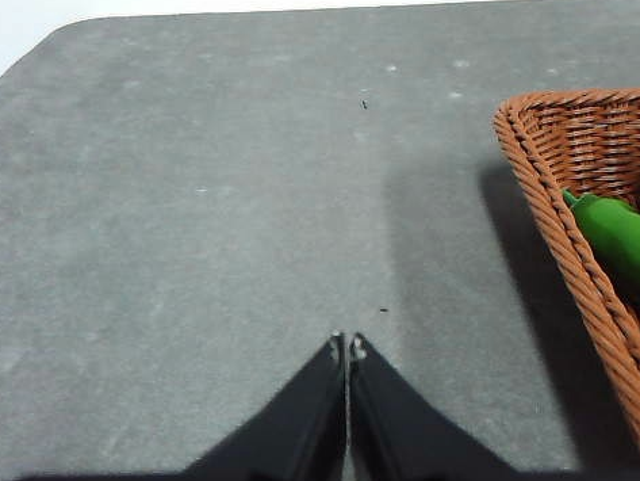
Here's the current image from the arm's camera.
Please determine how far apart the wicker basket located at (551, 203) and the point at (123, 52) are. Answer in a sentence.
The distance from the wicker basket located at (551, 203) to the point at (123, 52) is 0.516 m.
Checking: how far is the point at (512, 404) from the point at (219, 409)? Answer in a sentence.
The straight-line distance between the point at (512, 404) and the point at (219, 409) is 0.124 m.
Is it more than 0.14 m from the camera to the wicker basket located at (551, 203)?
yep
